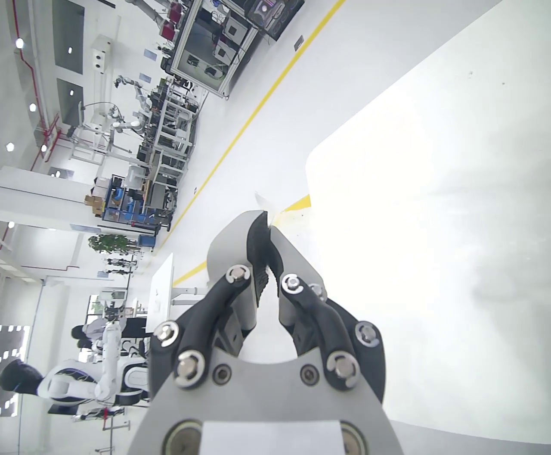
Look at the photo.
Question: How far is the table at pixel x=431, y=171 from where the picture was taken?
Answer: About 0.33 m.

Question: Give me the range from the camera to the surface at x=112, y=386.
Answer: About 1.16 m.

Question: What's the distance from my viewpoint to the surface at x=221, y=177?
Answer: About 2.75 m.

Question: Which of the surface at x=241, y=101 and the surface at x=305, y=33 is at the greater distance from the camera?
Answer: The surface at x=241, y=101.

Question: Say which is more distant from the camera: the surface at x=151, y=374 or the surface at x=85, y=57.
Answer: The surface at x=85, y=57.

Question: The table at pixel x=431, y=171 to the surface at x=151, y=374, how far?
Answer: About 0.43 m.

